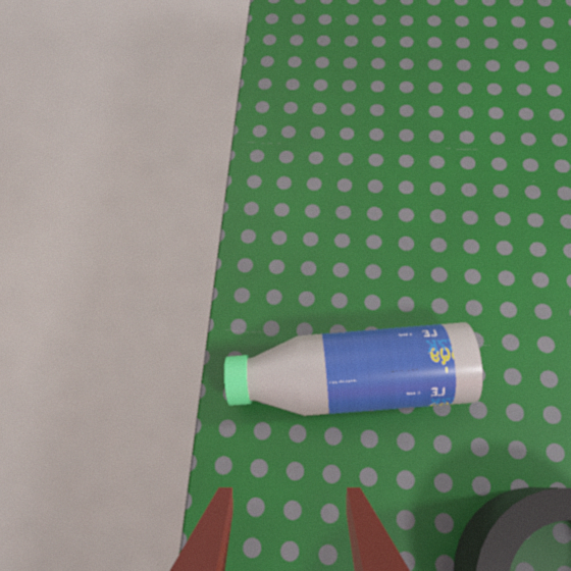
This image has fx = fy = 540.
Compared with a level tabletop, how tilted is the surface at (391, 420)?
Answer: 0 degrees
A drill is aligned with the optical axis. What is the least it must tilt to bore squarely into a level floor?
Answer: 20 degrees
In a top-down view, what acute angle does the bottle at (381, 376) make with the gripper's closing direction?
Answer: 4 degrees
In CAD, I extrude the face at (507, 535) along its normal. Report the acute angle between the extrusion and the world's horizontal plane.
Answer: 90 degrees
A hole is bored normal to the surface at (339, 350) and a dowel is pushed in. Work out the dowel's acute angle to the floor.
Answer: 68 degrees
